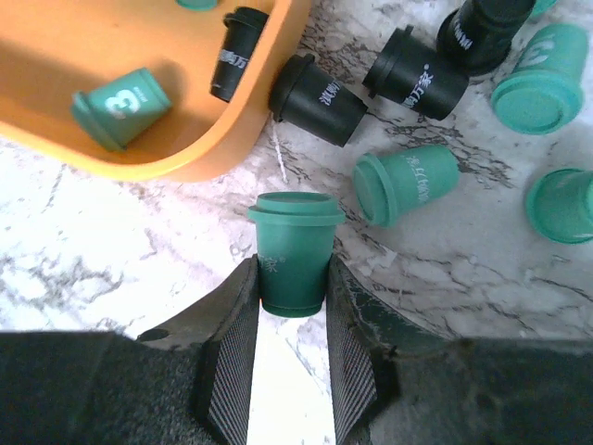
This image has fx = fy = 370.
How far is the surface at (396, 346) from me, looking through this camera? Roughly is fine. About 7 centimeters
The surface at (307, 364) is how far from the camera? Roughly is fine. About 19 centimeters
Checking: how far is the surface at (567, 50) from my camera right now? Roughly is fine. About 16 centimeters
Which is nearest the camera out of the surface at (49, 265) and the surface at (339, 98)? The surface at (339, 98)
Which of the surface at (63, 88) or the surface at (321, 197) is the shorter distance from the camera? The surface at (321, 197)
